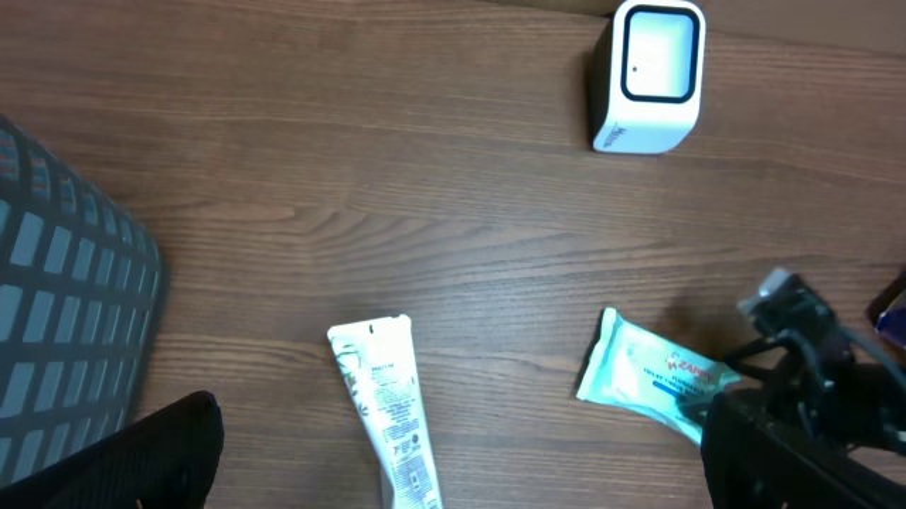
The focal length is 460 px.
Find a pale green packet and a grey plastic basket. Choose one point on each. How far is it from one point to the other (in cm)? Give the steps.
Pale green packet: at (649, 376), depth ≈ 41.6 cm
Grey plastic basket: at (82, 275), depth ≈ 26.7 cm
Offset across the image ≈ 40.7 cm
Depth offset = 41.6 − 26.7 = 14.9 cm
Total distance = √(offset across the image² + depth offset²) = √(40.7² + 14.9²) = 43.3 cm
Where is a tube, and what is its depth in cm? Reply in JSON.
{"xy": [370, 344], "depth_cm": 38.5}
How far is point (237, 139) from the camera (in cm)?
44.3
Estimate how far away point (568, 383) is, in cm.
42.2
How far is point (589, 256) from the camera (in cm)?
45.1
